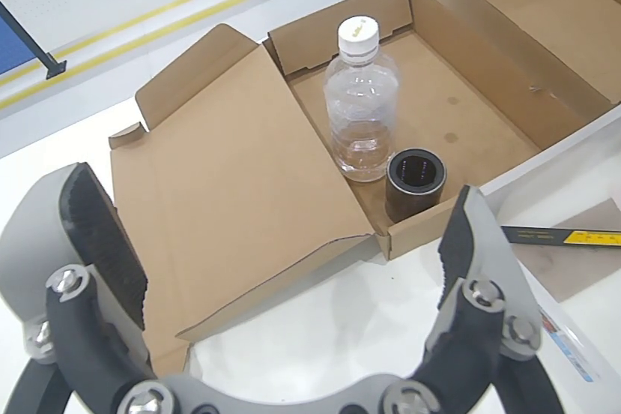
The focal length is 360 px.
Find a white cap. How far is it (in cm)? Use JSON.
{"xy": [359, 37], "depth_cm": 26.1}
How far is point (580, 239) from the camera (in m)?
0.31
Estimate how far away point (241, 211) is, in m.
0.37
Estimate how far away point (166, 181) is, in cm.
45.0
